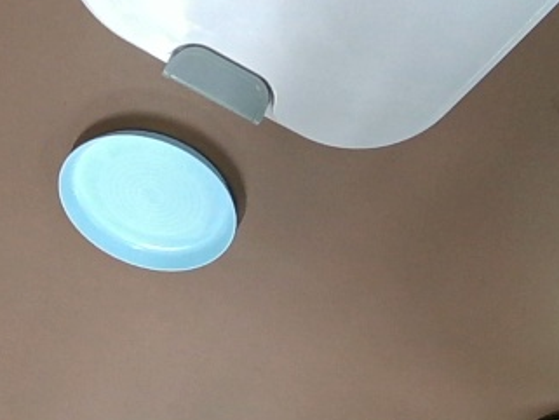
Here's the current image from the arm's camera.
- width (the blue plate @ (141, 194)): 7.3 in
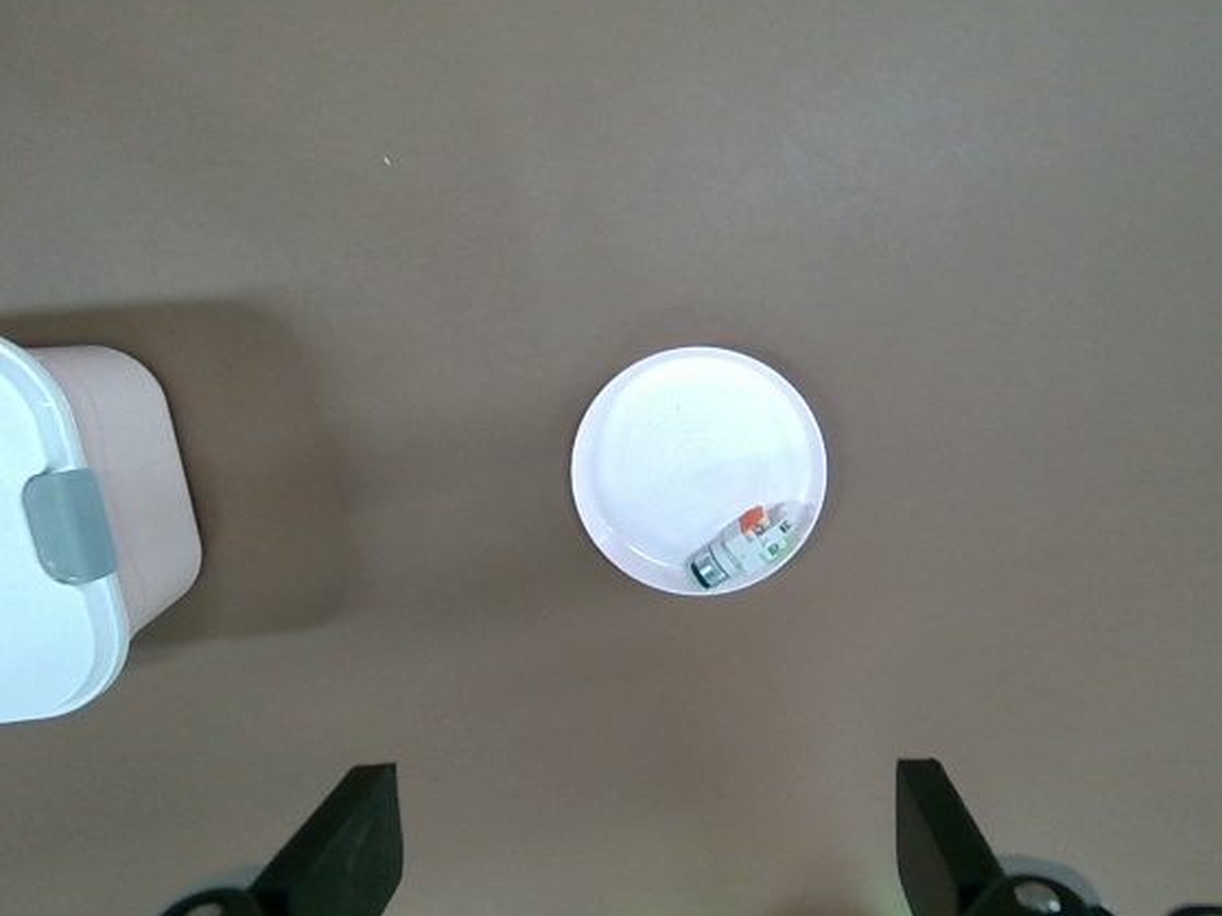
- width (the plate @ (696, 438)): 7.2 in
